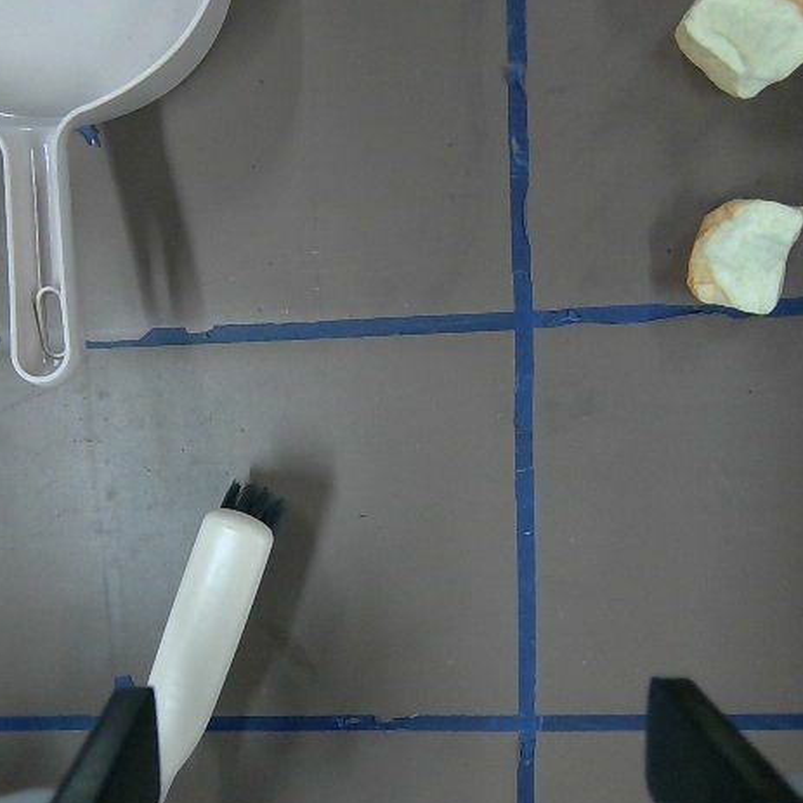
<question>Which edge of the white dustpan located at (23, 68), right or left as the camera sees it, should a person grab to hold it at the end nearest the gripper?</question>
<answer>Right.</answer>
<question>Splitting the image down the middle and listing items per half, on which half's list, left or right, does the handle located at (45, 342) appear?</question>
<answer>Left.</answer>
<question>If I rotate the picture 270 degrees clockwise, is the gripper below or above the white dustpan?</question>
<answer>Above.</answer>
